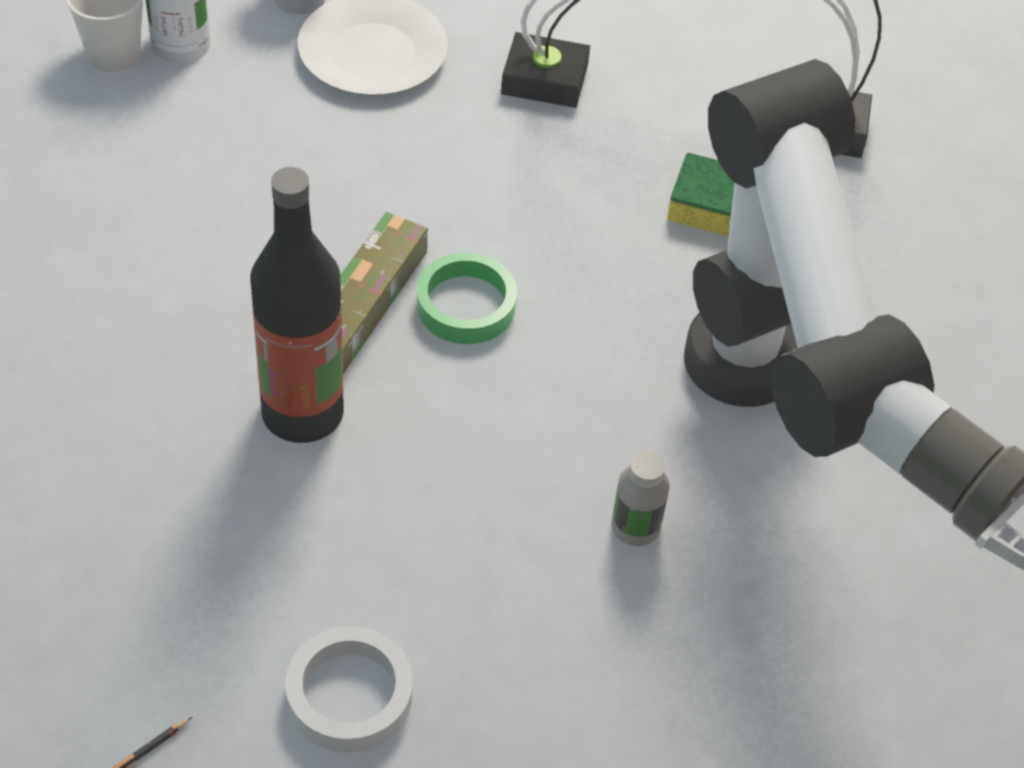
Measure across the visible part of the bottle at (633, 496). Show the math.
Real size: about 4.4 cm
Endpoints: (616, 493), (666, 503)
Apparent size = sqrt((666 - 616)^2 + (503 - 493)^2) = 51 px
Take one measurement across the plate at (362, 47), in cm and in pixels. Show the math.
Real size: about 15.9 cm
Endpoints: (298, 47), (446, 47)
Apparent size = 446 - 298 = 148 px
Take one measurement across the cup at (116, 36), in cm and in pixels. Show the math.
Real size: about 6.1 cm
Endpoints: (80, 36), (140, 36)
Apparent size = 140 - 80 = 60 px
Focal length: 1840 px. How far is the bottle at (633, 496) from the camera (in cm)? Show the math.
Depth = focal length * real size / apparent size = 1840 * 4.4 / 51 = 158.7 cm
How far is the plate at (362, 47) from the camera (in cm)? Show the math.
Depth = focal length * real size / apparent size = 1840 * 15.9 / 148 = 197.7 cm
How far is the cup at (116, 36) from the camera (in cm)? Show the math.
Depth = focal length * real size / apparent size = 1840 * 6.1 / 60 = 187.1 cm
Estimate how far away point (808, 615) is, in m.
1.590
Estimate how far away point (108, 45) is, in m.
1.923
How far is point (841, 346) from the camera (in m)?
1.383
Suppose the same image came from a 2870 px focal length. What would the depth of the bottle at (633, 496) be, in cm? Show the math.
Depth = focal length * real size / apparent size = 2870 * 4.4 / 51 = 247.6 cm
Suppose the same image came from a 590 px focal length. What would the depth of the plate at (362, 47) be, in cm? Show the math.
Depth = focal length * real size / apparent size = 590 * 15.9 / 148 = 63.4 cm
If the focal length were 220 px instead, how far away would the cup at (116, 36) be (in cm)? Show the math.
Depth = focal length * real size / apparent size = 220 * 6.1 / 60 = 22.4 cm
